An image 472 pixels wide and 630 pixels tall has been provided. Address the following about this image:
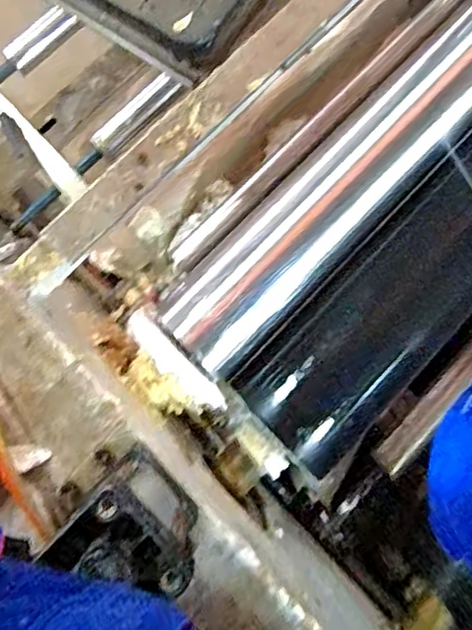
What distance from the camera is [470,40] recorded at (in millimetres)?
805

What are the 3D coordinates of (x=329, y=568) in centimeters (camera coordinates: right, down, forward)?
(14.6, 38.7, 95.4)

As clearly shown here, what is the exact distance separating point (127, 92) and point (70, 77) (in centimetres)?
11.5

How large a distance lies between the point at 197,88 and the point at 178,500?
1.448 ft

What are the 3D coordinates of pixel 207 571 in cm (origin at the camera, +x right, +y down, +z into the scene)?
(-3.0, 24.8, 60.2)

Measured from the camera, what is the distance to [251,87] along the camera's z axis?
0.62 m

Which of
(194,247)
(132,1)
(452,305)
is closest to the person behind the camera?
(132,1)

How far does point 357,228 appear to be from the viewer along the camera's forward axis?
80.7 cm

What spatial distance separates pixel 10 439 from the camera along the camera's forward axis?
599 millimetres

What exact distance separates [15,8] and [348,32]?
1.24 metres

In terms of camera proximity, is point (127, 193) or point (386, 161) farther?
point (386, 161)

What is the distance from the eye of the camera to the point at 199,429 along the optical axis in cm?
90.4

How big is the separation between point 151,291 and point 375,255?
393mm

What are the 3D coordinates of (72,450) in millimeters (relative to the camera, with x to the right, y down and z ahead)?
(-175, 137, 610)

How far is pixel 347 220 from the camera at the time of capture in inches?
31.72

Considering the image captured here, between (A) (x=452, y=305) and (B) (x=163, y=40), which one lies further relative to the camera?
(A) (x=452, y=305)

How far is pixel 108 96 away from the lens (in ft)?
3.39

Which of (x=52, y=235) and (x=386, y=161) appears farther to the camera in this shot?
(x=386, y=161)

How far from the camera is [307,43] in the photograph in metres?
0.65

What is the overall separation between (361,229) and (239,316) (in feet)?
0.74

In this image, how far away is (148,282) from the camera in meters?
0.99

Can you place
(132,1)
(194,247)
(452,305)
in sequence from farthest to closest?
(194,247), (452,305), (132,1)

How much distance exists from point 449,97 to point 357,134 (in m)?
0.16
